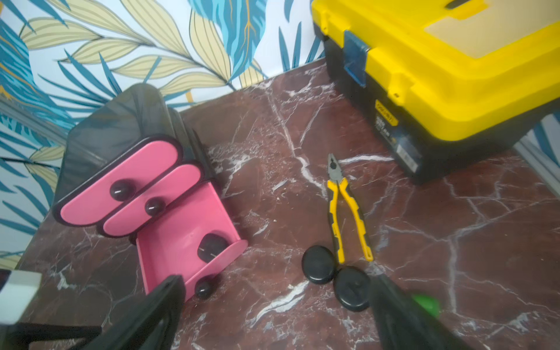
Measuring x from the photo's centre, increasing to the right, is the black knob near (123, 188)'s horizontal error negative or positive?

negative

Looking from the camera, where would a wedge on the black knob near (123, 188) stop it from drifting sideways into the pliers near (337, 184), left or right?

right

